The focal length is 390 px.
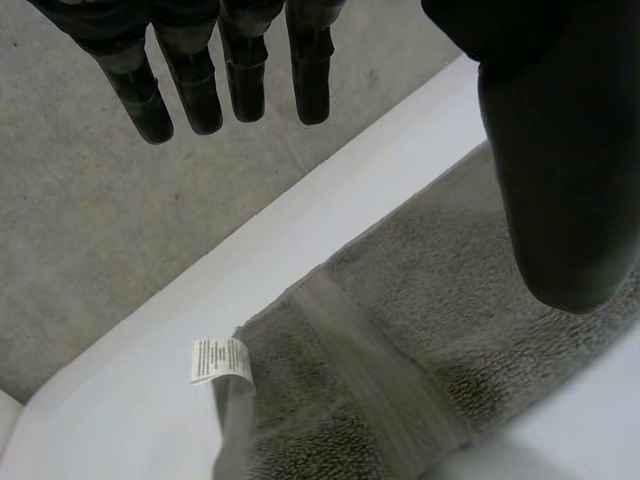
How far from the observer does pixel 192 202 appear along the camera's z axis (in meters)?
0.632

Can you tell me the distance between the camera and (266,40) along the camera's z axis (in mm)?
643

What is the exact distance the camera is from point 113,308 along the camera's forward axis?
23.81 inches

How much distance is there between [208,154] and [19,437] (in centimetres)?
44.8

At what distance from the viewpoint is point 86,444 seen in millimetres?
374

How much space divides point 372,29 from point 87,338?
71.7 cm

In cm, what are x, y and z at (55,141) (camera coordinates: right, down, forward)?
(-36.8, -14.1, 53.8)

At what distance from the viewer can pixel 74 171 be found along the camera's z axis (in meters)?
0.554

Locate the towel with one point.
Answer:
[419,340]

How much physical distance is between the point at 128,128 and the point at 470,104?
50.0 cm

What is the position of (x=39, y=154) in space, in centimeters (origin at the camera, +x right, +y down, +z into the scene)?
(-38.5, -12.2, 53.3)

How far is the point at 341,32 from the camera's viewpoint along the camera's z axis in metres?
0.697

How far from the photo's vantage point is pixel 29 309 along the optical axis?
1.826 ft

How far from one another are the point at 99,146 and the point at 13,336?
297 mm

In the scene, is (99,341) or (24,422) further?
(99,341)

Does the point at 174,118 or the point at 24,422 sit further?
the point at 174,118

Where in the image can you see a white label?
(220, 361)

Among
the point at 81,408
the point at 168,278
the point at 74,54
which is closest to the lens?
the point at 81,408

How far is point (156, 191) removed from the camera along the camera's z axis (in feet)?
1.987
